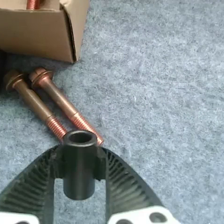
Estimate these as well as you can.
depth to point (204,38):
18.6 centimetres
more distant of point (157,79) / the sleeve near (78,177):
point (157,79)
more remote of point (113,28) and the box near (13,32):
point (113,28)
depth of point (142,137):
16.4 centimetres
point (197,18) to the box near (13,32) straight line:
15.3 centimetres
point (197,18) depth from viewpoint:
19.0 centimetres
point (172,96) camera distance:
17.3 centimetres
viewer distance to point (14,70):
15.4 centimetres
